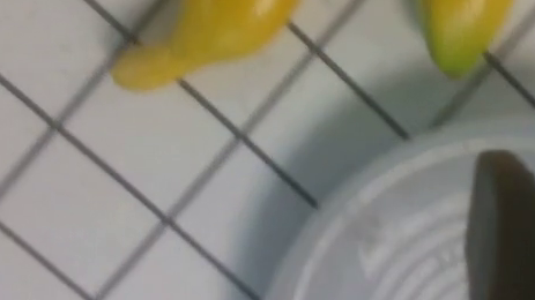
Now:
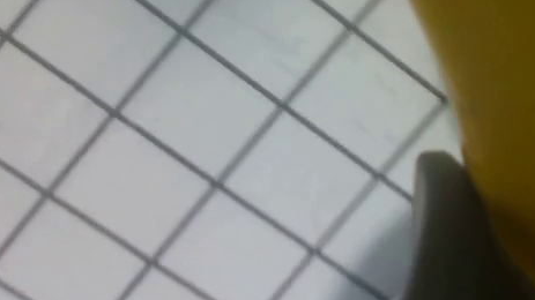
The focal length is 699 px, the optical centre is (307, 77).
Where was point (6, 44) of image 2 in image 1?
out of view
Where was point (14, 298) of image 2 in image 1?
out of view
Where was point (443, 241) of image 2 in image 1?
on the gripper
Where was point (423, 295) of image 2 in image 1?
on the gripper
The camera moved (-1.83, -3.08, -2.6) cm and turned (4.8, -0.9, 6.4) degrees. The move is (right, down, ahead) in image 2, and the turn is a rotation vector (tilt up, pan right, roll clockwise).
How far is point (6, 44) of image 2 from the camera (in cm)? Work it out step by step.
Match in image 1: out of view, so can't triangulate
Depth by eye ~ 25.6 cm
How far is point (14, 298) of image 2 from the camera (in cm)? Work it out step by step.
Match in image 1: out of view, so can't triangulate
Depth by eye ~ 26.8 cm
